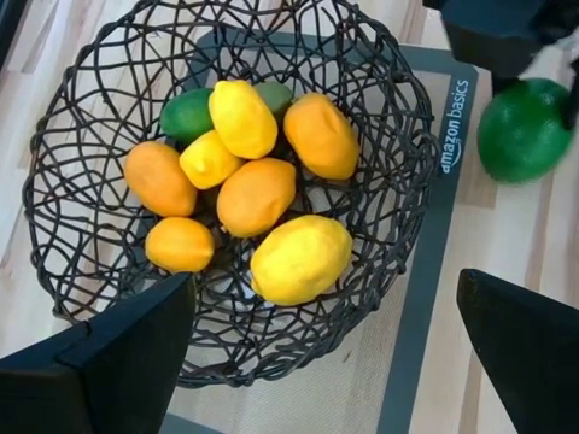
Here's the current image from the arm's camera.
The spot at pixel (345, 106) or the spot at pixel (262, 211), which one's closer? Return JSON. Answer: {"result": "spot at pixel (262, 211)"}
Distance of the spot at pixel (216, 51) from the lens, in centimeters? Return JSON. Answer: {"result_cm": 42.8}
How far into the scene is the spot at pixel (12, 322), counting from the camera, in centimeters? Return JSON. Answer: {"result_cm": 41.1}
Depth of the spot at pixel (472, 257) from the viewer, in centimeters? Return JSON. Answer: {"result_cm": 33.6}
